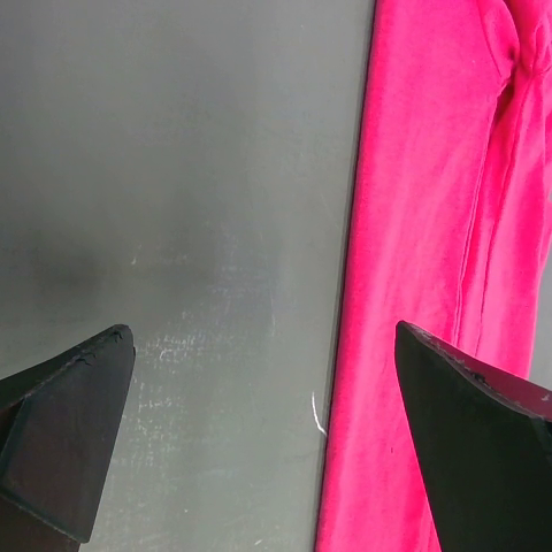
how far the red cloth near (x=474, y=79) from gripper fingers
21.4 centimetres from the fingertips.
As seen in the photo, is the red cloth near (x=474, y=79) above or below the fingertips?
The red cloth near (x=474, y=79) appears above the fingertips in the photo.
